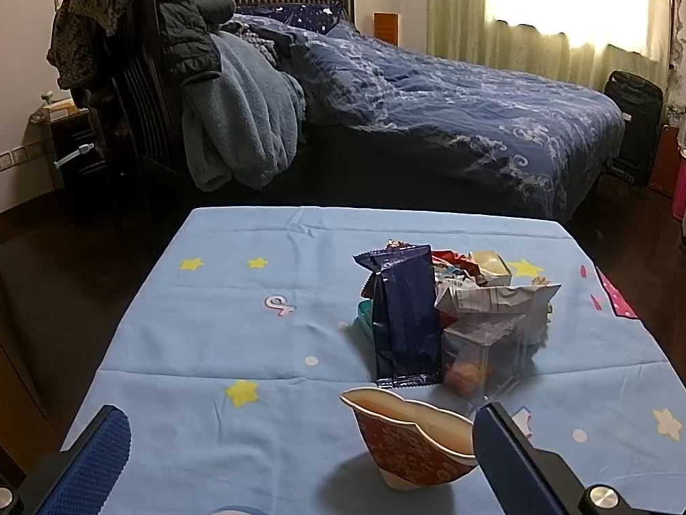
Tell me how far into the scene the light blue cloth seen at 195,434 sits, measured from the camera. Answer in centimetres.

29.2 centimetres

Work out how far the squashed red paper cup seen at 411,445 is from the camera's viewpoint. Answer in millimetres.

226 millimetres

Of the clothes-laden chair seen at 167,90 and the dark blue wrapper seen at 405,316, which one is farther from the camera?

the clothes-laden chair

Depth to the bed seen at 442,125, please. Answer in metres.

0.826 metres

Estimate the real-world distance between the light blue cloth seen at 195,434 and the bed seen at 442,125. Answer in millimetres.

805 millimetres

